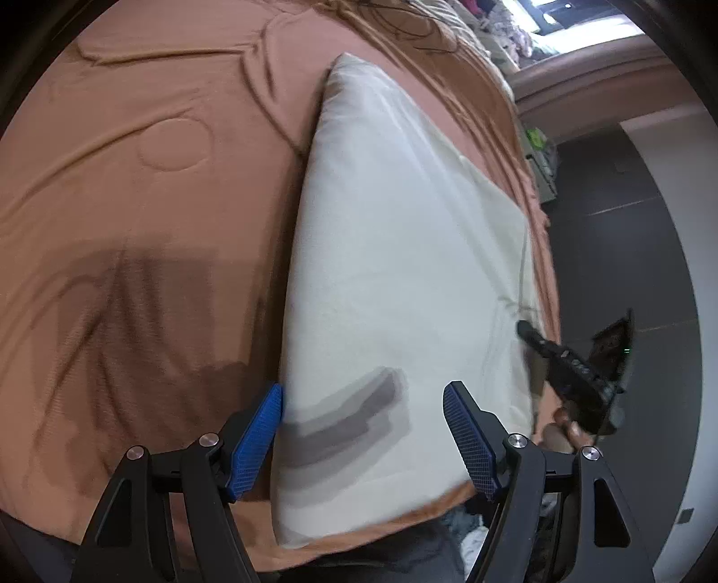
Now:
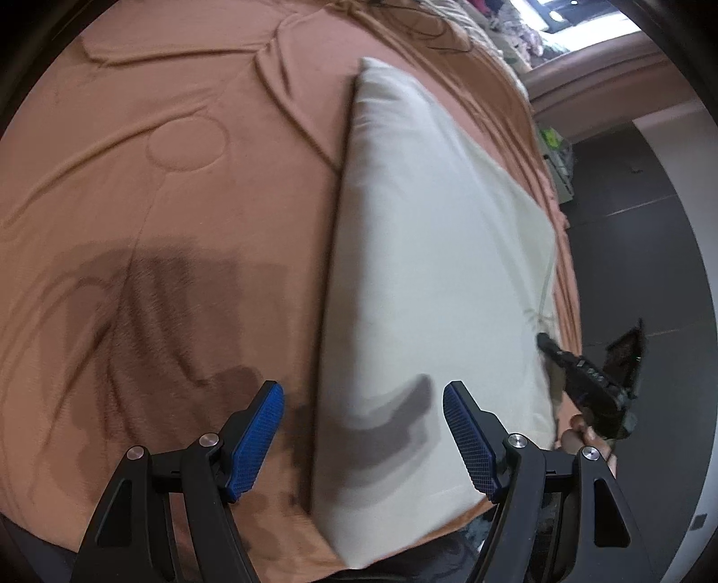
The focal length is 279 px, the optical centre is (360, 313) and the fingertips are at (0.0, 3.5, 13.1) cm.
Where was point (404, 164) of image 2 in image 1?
[370, 160]
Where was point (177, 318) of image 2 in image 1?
[164, 309]
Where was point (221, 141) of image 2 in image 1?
[206, 141]
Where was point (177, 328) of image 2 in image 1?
[164, 319]
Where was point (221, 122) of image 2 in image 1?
[207, 123]
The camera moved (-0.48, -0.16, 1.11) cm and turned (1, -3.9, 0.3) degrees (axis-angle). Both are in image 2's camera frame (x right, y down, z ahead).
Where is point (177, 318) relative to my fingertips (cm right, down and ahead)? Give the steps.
Match in image 1: (164, 309)
Lens distortion: too large to triangulate
Estimated depth ≈ 11.2 cm
Right of the camera ≈ -8.7 cm
Down from the camera ≈ 0.3 cm
From the fingertips = (right, down, depth) - fingertips = (-8.7, 0.3, 11.2) - (0.0, 3.5, 13.1) = (-8.7, -3.2, -1.9) cm
Between the fingers? no
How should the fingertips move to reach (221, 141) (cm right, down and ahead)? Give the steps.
Match in image 1: (206, 141)
Lens distortion: too large to triangulate
Estimated depth ≈ 12.8 cm
Right of the camera ≈ -8.3 cm
Down from the camera ≈ -10.3 cm
From the fingertips = (right, down, depth) - fingertips = (-8.3, -10.3, 12.8) - (0.0, 3.5, 13.1) = (-8.3, -13.8, -0.3) cm
Between the fingers? no
